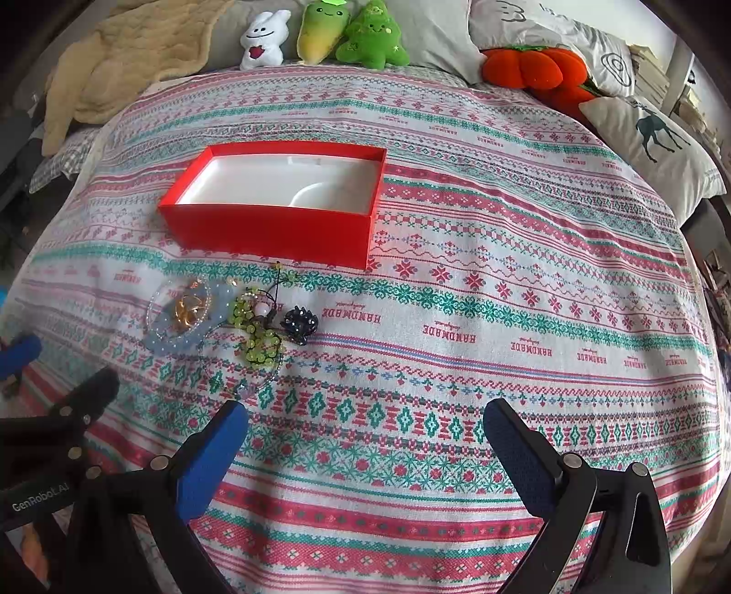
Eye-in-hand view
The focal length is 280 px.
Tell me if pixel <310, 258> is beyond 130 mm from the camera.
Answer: yes
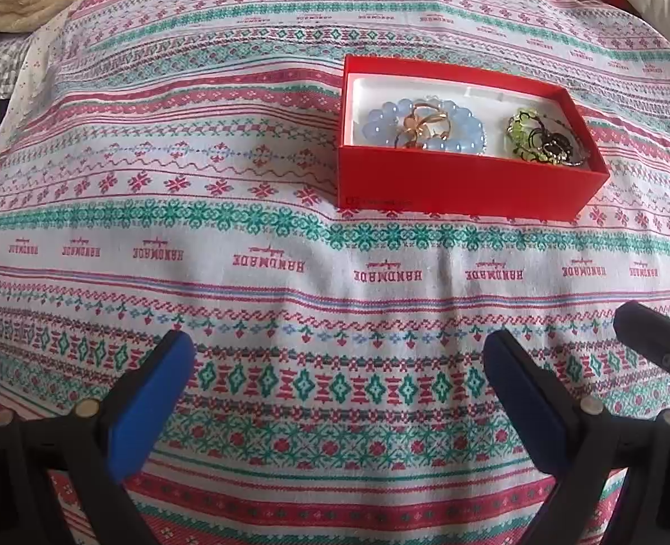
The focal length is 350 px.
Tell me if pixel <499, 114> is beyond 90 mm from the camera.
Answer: yes
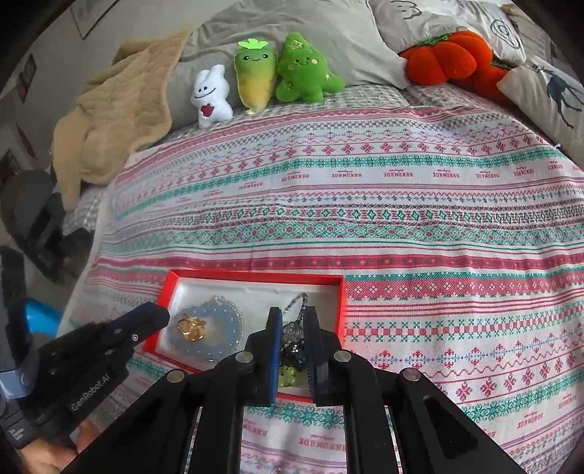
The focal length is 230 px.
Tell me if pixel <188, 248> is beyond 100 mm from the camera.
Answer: yes
